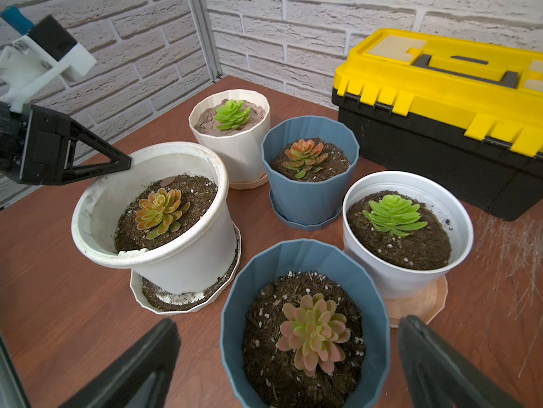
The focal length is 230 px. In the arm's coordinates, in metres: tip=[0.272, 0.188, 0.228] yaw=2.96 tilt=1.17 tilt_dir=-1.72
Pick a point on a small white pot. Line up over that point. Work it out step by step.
Small white pot: pixel (399, 282)
Going straight down, the gripper lands at: (300, 370)
Offset right in the picture ≈ 0.101 m
Offset up in the picture ≈ 0.068 m
Picture right, in the arm's axes = (cos(yaw), sin(yaw)) = (cos(2.96), sin(2.96)) = (-0.984, 0.181)
Picture up, in the arm's axes = (-sin(yaw), cos(yaw)) = (-0.181, -0.984)
Move = offset right * picture right + offset up * picture up = 0.101 * (-0.984, 0.181) + 0.068 * (-0.181, -0.984) = (-0.112, -0.049) m
Goal = tip + move = (0.272, 0.188) + (-0.112, -0.049) = (0.160, 0.139) m
Length of the move = sqrt((-0.112)^2 + (-0.049)^2) = 0.122 m
Lined up before moving (within 0.02 m)? 0.122 >= 0.02, so no
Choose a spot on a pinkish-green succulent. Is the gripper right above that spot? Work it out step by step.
Pinkish-green succulent: pixel (313, 329)
Going straight down, the gripper lands at: (300, 370)
Offset right in the picture ≈ 0.012 m
Offset up in the picture ≈ 0.028 m
Picture right, in the arm's axes = (cos(yaw), sin(yaw)) = (cos(2.96), sin(2.96)) = (-0.984, 0.181)
Picture up, in the arm's axes = (-sin(yaw), cos(yaw)) = (-0.181, -0.984)
Move = offset right * picture right + offset up * picture up = 0.012 * (-0.984, 0.181) + 0.028 * (-0.181, -0.984) = (-0.017, -0.025) m
Goal = tip + move = (0.272, 0.188) + (-0.017, -0.025) = (0.255, 0.163) m
Length of the move = sqrt((-0.017)^2 + (-0.025)^2) = 0.030 m
Lined up (within 0.02 m)? 0.030 >= 0.02, so no
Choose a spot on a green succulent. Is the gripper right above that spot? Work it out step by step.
Green succulent: pixel (392, 216)
Going straight down, the gripper lands at: (300, 370)
Offset right in the picture ≈ 0.110 m
Offset up in the picture ≈ 0.137 m
Picture right, in the arm's axes = (cos(yaw), sin(yaw)) = (cos(2.96), sin(2.96)) = (-0.984, 0.181)
Picture up, in the arm's axes = (-sin(yaw), cos(yaw)) = (-0.181, -0.984)
Move = offset right * picture right + offset up * picture up = 0.110 * (-0.984, 0.181) + 0.137 * (-0.181, -0.984) = (-0.133, -0.115) m
Goal = tip + move = (0.272, 0.188) + (-0.133, -0.115) = (0.139, 0.073) m
Length of the move = sqrt((-0.133)^2 + (-0.115)^2) = 0.176 m
Lined up (within 0.02 m)? 0.176 >= 0.02, so no
